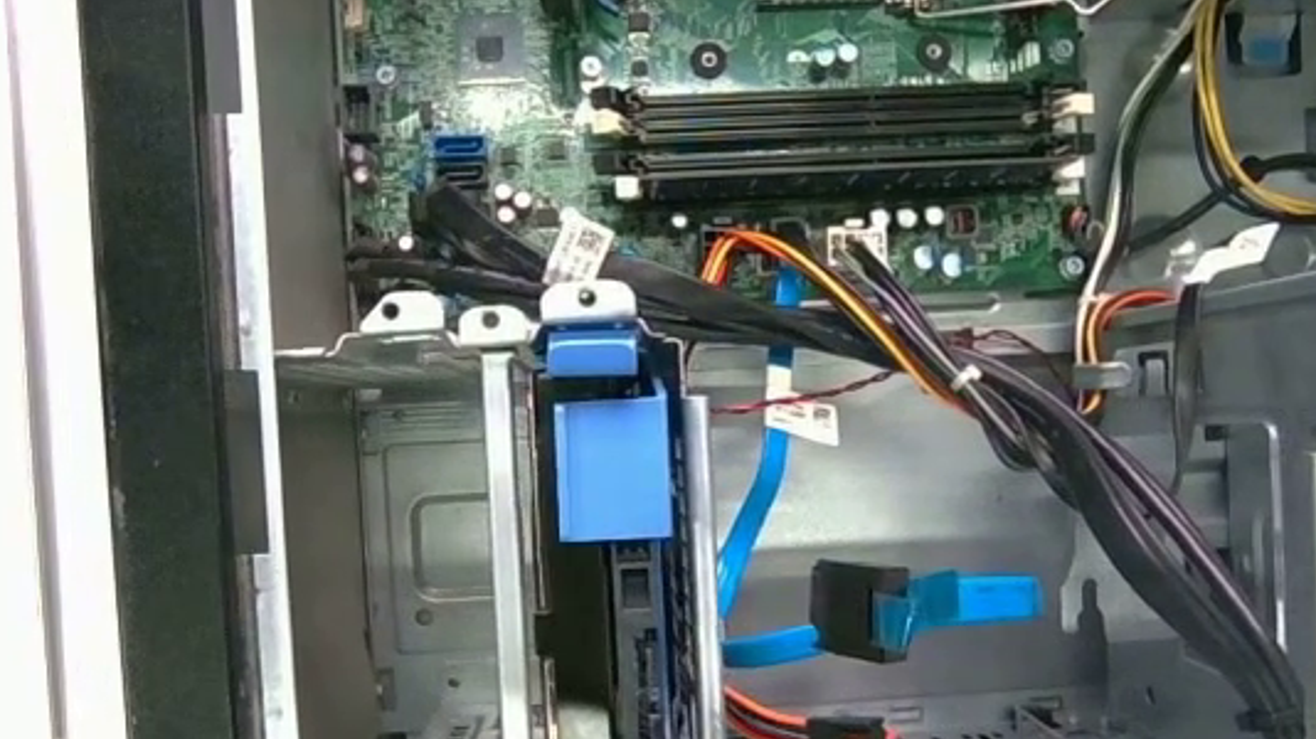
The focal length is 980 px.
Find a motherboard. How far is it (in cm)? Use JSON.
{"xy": [646, 35], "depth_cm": 31.9}
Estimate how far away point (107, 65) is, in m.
0.160
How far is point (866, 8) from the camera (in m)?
0.320
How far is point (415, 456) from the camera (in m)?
0.331
